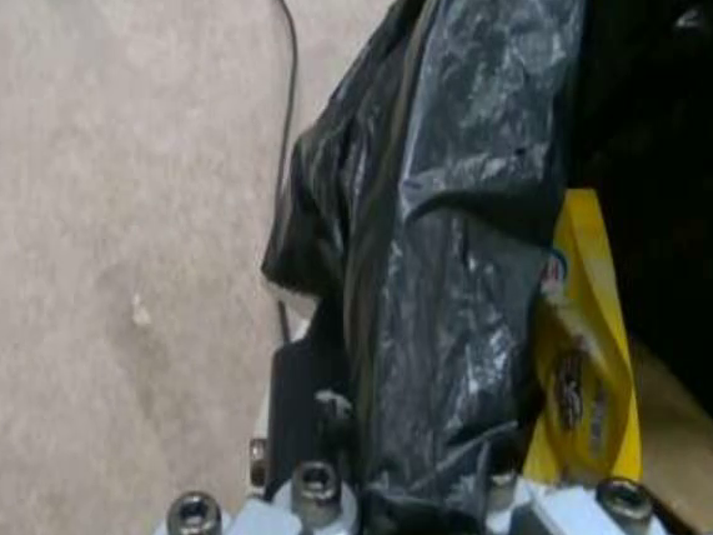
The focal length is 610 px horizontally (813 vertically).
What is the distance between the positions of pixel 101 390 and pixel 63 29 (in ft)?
1.534

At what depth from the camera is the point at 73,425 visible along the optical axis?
47.5 centimetres

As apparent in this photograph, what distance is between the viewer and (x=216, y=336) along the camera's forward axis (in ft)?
1.740

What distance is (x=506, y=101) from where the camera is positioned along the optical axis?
0.386 feet

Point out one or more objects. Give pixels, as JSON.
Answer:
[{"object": "yellow wrapper", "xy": [583, 348]}, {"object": "black bag liner", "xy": [446, 273]}]

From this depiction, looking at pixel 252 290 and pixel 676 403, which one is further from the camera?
pixel 252 290

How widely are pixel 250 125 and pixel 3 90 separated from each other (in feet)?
1.047

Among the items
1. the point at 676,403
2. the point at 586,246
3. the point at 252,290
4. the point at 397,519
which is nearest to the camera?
the point at 397,519

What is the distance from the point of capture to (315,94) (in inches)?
28.11

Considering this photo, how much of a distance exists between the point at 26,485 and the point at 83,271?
17.1cm

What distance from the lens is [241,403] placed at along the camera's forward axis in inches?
19.44

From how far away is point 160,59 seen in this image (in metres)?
0.753

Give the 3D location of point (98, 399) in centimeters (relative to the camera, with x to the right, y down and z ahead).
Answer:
(-21.6, 8.3, 49.0)

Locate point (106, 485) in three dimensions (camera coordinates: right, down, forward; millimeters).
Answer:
(-192, 126, 450)

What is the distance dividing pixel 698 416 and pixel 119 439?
1.286ft

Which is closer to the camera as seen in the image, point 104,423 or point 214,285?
point 104,423

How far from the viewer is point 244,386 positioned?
1.651 ft

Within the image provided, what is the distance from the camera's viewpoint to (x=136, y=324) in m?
0.533
